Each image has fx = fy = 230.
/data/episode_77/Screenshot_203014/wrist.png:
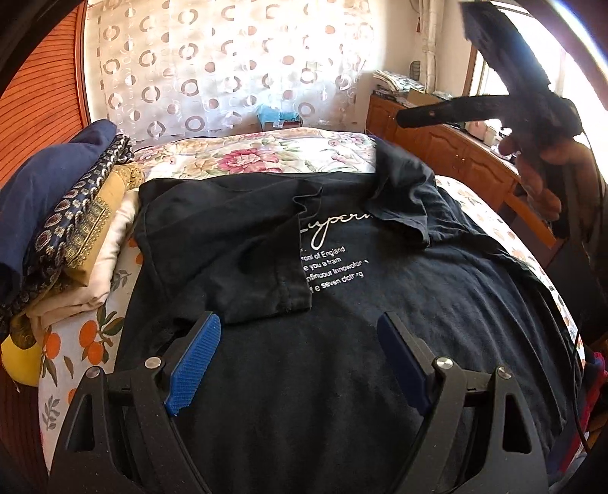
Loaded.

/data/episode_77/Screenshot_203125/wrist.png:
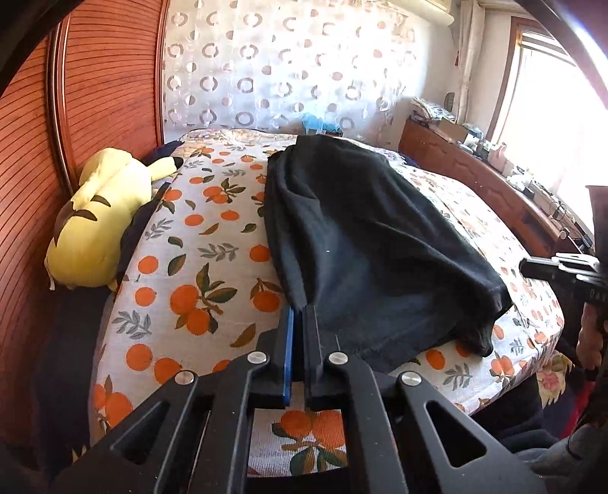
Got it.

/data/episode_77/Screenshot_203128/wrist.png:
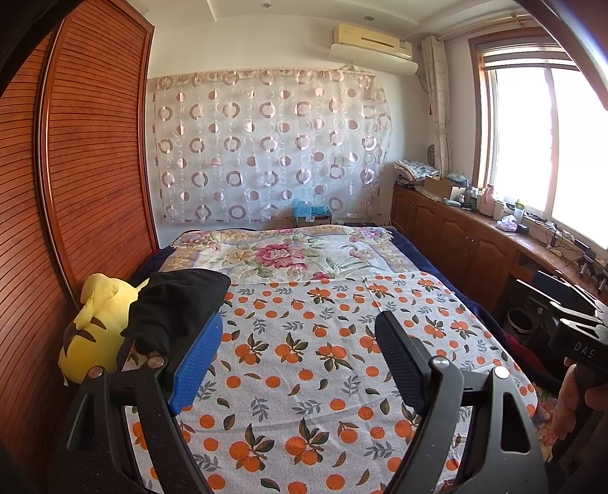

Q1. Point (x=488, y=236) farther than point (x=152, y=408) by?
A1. 42.3 inches

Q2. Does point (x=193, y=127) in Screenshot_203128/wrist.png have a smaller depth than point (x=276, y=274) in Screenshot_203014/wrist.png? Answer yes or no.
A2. No

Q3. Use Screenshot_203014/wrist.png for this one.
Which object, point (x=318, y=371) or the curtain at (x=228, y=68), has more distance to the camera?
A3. The curtain at (x=228, y=68)

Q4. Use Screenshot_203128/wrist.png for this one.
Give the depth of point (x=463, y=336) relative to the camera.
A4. 13.7 inches

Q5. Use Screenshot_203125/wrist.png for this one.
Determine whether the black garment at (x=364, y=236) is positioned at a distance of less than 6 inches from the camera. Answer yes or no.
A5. No

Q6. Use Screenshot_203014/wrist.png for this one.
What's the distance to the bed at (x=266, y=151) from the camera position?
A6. 38.4 inches

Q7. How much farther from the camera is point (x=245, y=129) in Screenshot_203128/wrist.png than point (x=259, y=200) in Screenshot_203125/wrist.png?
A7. 59.4 inches

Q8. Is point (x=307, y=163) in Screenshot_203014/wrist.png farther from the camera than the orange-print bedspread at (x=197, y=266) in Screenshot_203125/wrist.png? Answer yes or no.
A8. Yes

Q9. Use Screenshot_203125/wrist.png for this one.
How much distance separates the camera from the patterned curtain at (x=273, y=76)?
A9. 60.3 inches

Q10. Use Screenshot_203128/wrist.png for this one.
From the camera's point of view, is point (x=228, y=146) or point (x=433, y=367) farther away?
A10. Point (x=228, y=146)

